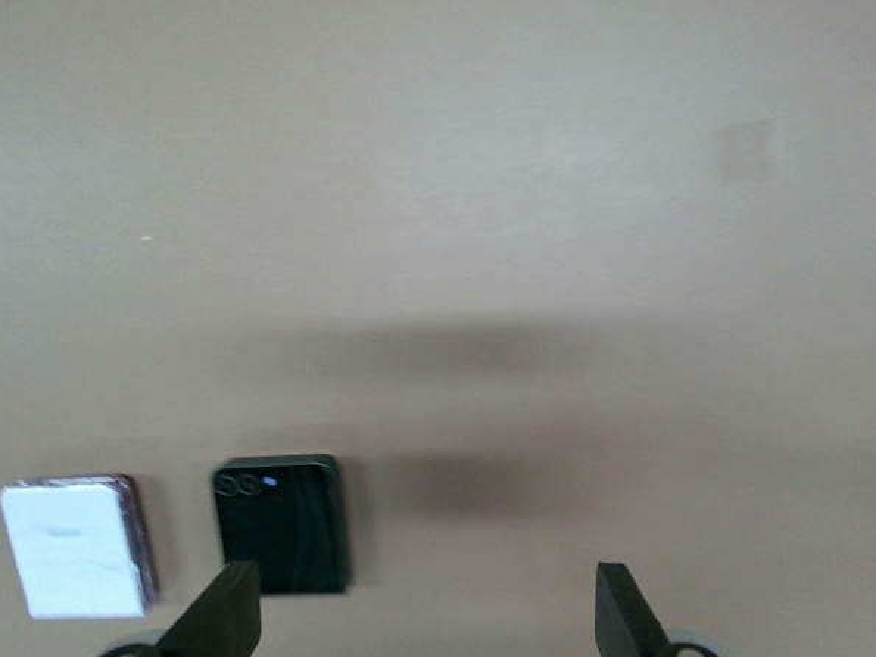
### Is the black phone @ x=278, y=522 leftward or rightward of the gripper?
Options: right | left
left

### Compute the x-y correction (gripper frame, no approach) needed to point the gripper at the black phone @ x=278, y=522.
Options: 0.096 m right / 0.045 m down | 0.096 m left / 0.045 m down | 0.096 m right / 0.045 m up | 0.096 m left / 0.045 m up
0.096 m left / 0.045 m down

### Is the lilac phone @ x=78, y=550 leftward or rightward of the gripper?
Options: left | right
left

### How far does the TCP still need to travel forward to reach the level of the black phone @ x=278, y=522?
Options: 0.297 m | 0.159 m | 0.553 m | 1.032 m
0.159 m

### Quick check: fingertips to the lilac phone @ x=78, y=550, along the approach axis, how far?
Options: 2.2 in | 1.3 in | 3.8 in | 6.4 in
6.4 in

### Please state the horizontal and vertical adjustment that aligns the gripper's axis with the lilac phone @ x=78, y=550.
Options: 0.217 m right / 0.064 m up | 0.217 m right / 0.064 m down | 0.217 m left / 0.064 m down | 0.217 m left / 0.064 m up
0.217 m left / 0.064 m down

